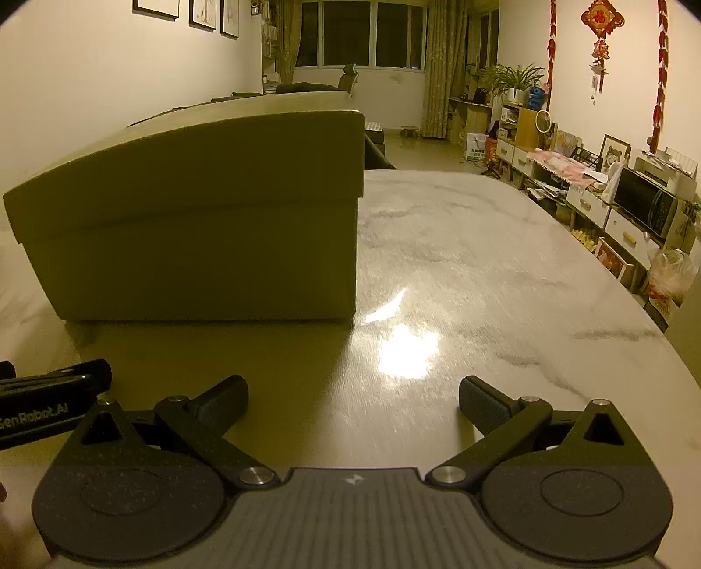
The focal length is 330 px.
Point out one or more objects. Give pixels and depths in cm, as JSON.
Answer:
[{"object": "white marble-patterned tabletop", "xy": [482, 285], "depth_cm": 20.8}, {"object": "fitted lid", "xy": [201, 168], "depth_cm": 12.0}]

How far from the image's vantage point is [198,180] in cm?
12.3

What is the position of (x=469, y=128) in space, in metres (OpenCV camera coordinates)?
(1.501, -2.254, 3.638)

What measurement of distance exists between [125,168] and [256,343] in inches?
4.39

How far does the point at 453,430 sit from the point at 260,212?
0.410 ft

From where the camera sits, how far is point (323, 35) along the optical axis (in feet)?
11.418

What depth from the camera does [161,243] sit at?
0.141 metres

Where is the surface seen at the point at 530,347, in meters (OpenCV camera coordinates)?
(0.099, 0.026, 0.164)

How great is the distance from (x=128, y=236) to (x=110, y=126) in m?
1.392

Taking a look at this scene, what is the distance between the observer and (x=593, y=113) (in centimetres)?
178.7

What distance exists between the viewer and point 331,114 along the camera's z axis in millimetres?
101

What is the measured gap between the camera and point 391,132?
4.396m

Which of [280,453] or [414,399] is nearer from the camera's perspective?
[280,453]

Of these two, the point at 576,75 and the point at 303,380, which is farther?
the point at 576,75

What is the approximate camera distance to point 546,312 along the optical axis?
187 millimetres

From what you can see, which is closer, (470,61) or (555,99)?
(555,99)

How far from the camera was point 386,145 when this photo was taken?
12.240 feet

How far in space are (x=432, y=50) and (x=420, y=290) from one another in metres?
5.047
